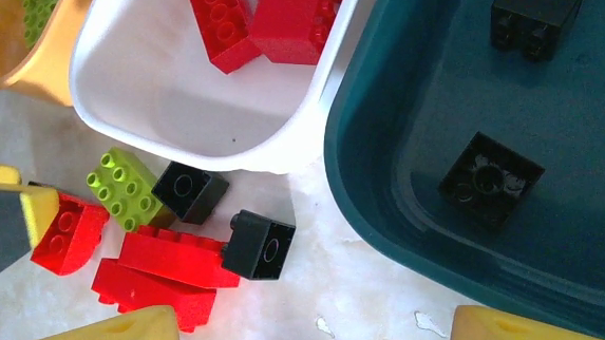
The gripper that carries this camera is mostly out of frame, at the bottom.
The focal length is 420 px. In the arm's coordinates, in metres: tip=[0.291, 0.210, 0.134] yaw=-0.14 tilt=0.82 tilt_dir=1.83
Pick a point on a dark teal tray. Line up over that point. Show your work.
Dark teal tray: pixel (397, 186)
Going straight down, the gripper lands at: (409, 308)
Offset right in the image: about 0.000 m
Offset up in the image: about 0.060 m
Image right, in the arm's axes = (cos(yaw), sin(yaw)) = (cos(-0.14), sin(-0.14)) = (0.990, -0.140)
Image up, in the arm's axes = (-sin(yaw), cos(yaw)) = (0.140, 0.990)
Move = offset right * image right + offset up * image up = 0.000 * (0.990, -0.140) + 0.060 * (0.140, 0.990) = (0.008, 0.059) m
Goal = tip + move = (0.291, 0.210) + (0.008, 0.059) = (0.299, 0.269) m
Distance to move = sqrt(0.008^2 + 0.059^2) = 0.060 m
Lined up before moving (within 0.02 m)? 0.060 >= 0.02, so no
